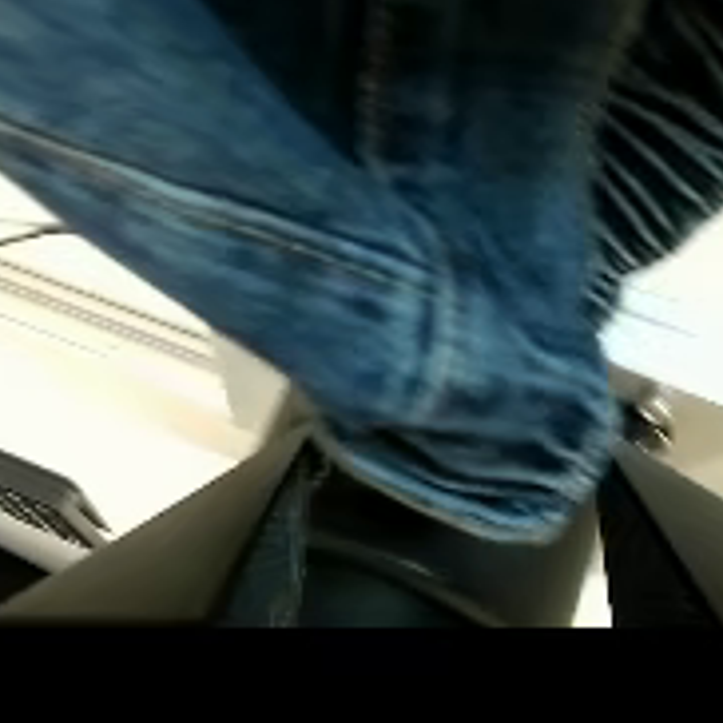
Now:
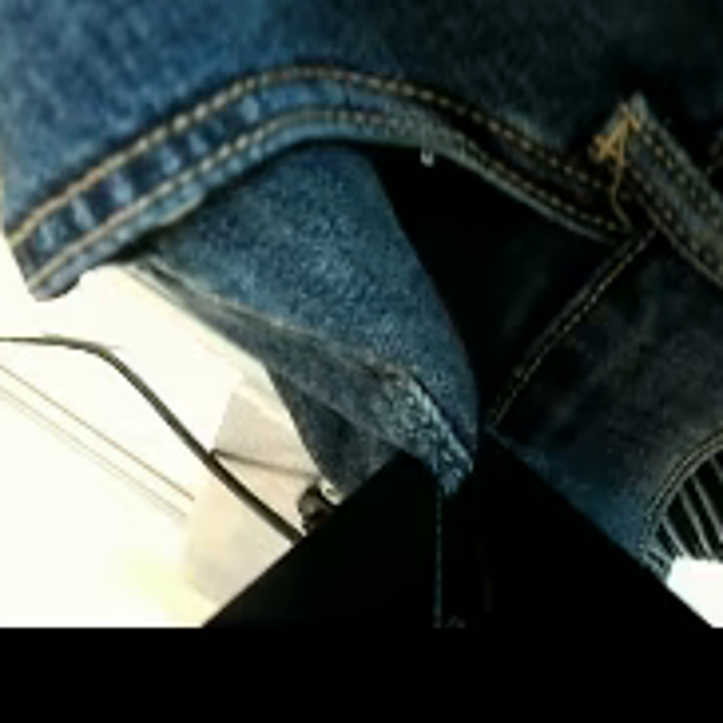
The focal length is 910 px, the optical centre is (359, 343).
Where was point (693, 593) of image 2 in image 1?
[696, 293]
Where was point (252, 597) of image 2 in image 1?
on the gripper
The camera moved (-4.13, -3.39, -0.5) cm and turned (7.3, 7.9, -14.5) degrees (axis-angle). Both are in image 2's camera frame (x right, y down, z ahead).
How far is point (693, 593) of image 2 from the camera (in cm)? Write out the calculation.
Same point in image 1: (696, 293)
Lens distortion: small
Without the rotation = (696, 293) rotated by (-7.3, -7.9, 14.5) degrees = (550, 476)
Disparity in x = 550 − 693 = -143 px
Pixels from centre = 550 − 359 = 191 px
Depth = (focal length × move right − pixels from centre × move ahead) ÷ disparity = (910 × (-4.13) − 191 × (-0.5)) ÷ (-143) = (-3758.3 − (-95.5)) ÷ (-143) = -3662.8 ÷ (-143) = 25.6 cm
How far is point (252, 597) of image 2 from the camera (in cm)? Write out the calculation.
Same point in image 1: it moves with the camera, so can't triangulate
Estimated depth ≈ 10.1 cm
